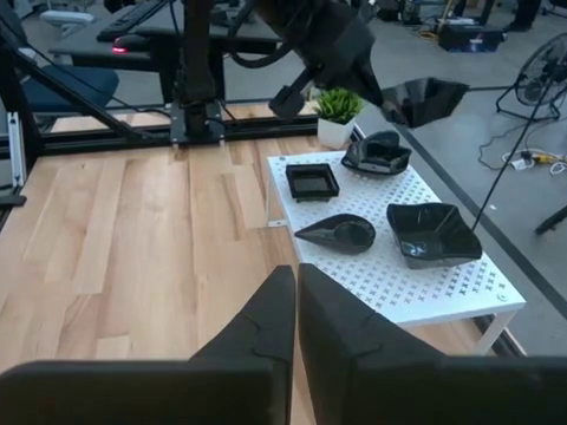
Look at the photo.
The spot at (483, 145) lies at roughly 8.9 feet from the camera.
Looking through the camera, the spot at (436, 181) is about 7.8 feet away.
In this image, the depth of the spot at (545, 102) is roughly 10.2 feet.
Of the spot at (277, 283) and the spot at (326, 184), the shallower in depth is the spot at (277, 283).
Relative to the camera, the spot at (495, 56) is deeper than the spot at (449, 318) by 12.1 feet.
